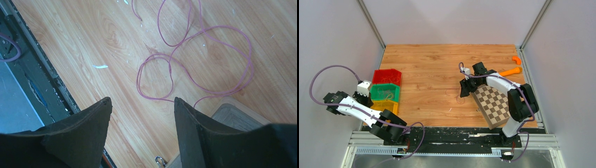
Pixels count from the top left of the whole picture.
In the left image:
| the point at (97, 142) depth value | 108 mm |
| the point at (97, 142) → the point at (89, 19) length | 197 mm |
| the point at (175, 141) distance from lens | 215 mm |
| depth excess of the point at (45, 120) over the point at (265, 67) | 227 mm |
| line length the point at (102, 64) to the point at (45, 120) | 253 mm |
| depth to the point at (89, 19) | 233 mm |
